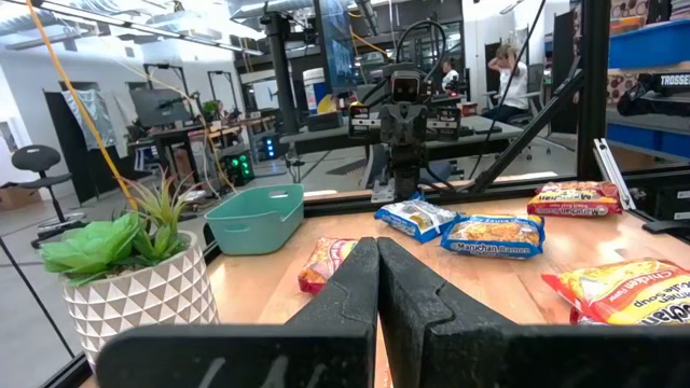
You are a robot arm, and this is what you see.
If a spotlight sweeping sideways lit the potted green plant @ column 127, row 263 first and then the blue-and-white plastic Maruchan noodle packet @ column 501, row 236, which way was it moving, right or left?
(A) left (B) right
(B) right
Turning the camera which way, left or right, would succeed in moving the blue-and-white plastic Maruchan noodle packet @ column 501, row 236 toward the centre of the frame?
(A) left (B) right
(B) right
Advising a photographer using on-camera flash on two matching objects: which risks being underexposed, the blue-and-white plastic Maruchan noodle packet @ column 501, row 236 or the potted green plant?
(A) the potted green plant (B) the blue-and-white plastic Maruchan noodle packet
(B) the blue-and-white plastic Maruchan noodle packet
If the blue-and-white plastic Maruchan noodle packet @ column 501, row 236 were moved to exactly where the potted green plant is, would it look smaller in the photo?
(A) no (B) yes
(A) no
